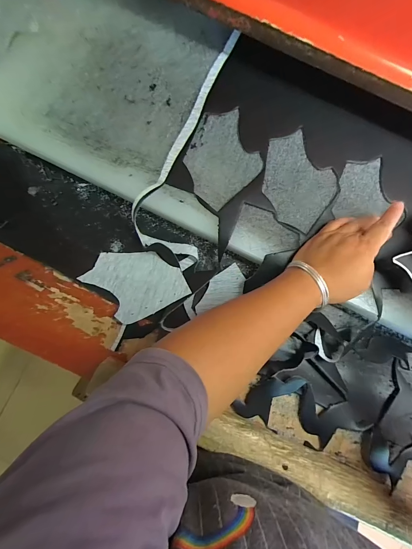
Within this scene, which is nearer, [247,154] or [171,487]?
[171,487]

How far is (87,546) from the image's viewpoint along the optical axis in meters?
0.115

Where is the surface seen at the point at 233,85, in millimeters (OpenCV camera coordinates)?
(39, -264, 376)

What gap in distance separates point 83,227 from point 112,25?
0.283 metres

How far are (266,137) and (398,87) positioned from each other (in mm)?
160

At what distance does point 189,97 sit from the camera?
37.7 cm

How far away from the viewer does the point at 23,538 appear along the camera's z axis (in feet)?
0.361

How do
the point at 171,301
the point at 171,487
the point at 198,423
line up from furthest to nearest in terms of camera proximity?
1. the point at 171,301
2. the point at 198,423
3. the point at 171,487

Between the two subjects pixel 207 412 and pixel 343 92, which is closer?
pixel 207 412

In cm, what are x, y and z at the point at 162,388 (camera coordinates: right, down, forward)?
(-3.1, 8.1, 19.2)

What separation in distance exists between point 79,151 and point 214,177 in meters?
0.184

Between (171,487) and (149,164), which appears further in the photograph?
(149,164)

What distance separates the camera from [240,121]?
1.234ft

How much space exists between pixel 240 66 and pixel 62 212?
324mm

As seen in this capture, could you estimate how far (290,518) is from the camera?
6.67 inches

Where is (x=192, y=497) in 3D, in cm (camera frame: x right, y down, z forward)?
(-0.9, 15.1, 18.1)

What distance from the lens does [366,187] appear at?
376 mm

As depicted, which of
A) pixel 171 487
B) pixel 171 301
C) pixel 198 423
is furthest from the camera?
pixel 171 301

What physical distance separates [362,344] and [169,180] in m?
0.353

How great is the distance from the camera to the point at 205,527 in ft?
0.515

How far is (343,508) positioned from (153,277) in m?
0.356

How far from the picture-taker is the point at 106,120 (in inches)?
14.49

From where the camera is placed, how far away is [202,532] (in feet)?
0.506
